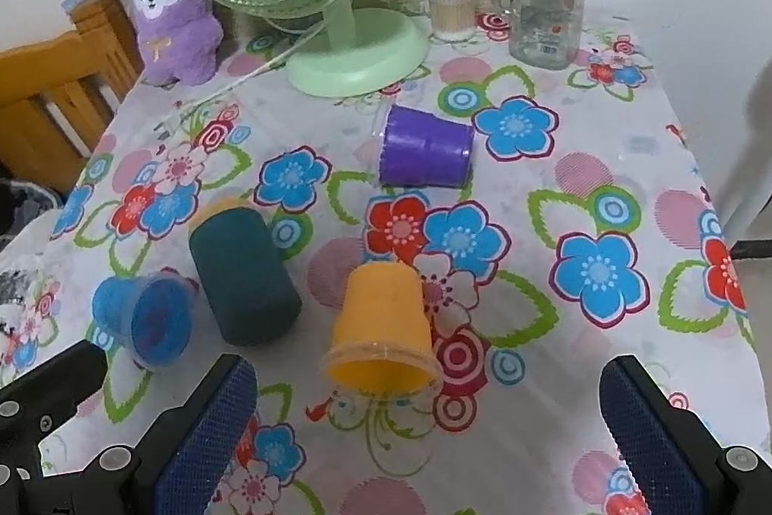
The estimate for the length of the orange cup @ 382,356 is 9 centimeters.
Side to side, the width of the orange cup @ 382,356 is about 6 centimeters.
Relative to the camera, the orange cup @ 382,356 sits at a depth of 25 centimeters.
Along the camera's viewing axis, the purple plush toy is 50 centimeters out.
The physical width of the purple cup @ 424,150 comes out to 7 centimeters.
